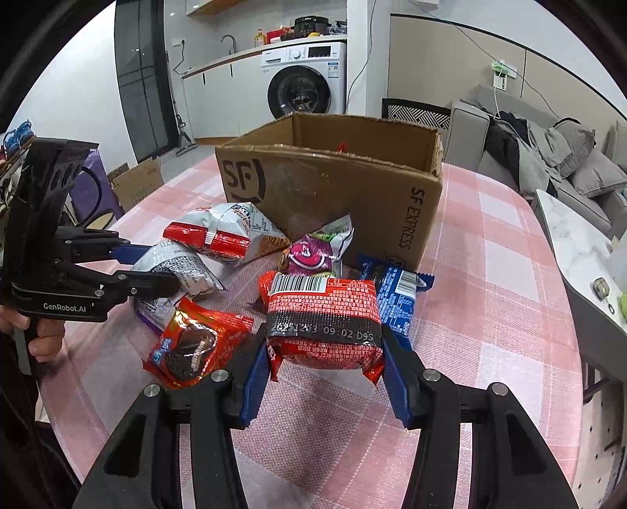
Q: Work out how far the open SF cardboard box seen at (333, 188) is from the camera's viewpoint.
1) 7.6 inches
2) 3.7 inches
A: 1
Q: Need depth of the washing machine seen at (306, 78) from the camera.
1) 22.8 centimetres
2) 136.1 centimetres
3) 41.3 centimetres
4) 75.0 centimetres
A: 2
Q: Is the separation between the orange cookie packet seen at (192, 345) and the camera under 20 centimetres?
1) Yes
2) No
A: 1
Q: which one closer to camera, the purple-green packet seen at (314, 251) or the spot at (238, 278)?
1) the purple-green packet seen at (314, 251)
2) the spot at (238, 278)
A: 1
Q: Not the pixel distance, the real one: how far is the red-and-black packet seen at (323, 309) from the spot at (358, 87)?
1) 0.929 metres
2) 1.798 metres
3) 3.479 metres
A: 2
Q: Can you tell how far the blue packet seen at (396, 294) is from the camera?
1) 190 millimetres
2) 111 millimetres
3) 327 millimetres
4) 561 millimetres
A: 1
